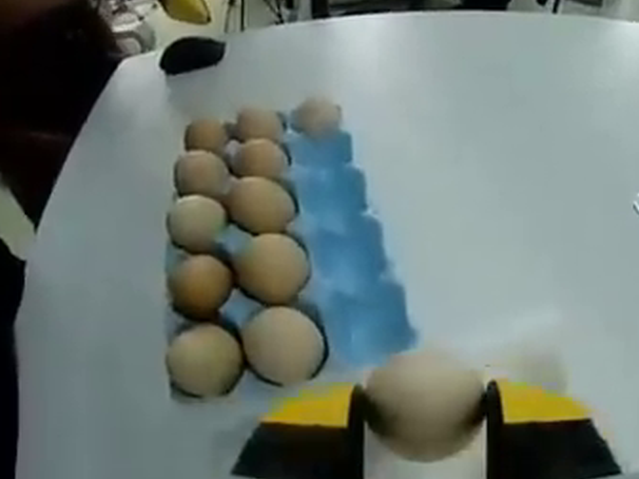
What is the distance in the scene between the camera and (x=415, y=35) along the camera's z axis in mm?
500

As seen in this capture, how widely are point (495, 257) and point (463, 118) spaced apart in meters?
0.171

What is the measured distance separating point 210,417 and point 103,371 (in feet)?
0.371

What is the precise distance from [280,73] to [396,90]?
0.149 meters

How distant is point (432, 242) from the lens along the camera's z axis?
0.281m

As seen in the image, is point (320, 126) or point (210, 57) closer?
point (320, 126)

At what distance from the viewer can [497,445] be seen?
74 millimetres

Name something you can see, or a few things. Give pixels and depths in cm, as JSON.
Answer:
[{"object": "white tray", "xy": [544, 365], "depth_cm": 18.2}, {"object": "egg tray", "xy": [354, 280], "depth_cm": 24.3}]

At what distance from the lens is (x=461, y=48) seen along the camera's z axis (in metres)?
0.466

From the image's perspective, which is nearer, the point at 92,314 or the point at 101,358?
the point at 101,358

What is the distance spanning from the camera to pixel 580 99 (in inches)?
14.75

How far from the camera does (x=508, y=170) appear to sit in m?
0.316

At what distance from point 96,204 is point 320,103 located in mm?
242

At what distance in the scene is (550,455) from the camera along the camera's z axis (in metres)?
0.062

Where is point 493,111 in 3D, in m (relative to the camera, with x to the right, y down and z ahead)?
(0.178, -0.134, 0.372)

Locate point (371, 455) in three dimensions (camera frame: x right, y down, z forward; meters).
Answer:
(0.019, 0.103, 0.171)

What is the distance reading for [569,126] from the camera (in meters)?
0.346

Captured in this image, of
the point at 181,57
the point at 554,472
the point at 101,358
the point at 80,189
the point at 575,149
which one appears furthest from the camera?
the point at 181,57
